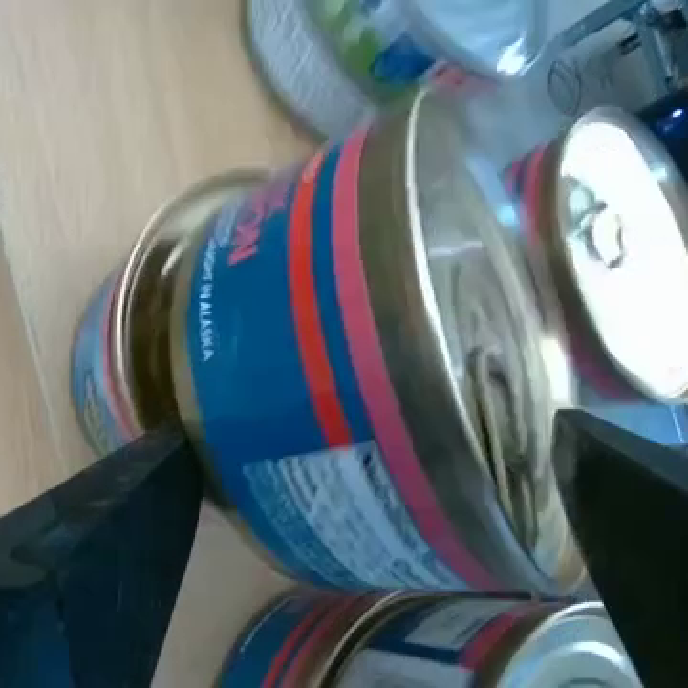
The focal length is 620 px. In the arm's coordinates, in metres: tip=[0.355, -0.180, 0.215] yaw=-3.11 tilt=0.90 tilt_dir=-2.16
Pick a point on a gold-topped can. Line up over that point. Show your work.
Gold-topped can: at (352, 364)
Spot straight below the gripper: (38, 515)
Gap right in the image ≈ -0.023 m (measured parallel to the ground, though from here the point appears right of the landing spot)
Gap up in the image ≈ 0.007 m
Image right, in the arm's axes = (cos(yaw), sin(yaw)) = (cos(-3.11), sin(-3.11)) = (-1.000, -0.032)
Image up, in the arm's axes = (-sin(yaw), cos(yaw)) = (0.032, -1.000)
Move = gap right × image right + gap up × image up = -0.023 × (-1.000, -0.032) + 0.007 × (0.032, -1.000) = (0.023, -0.006) m
New position = tip + move = (0.355, -0.180) + (0.023, -0.006) = (0.378, -0.186) m
Distance to move = √(0.023² + (-0.006)²) = 0.024 m
Lined up to begin with (within 0.02 m)? 0.024 ≥ 0.02, so no
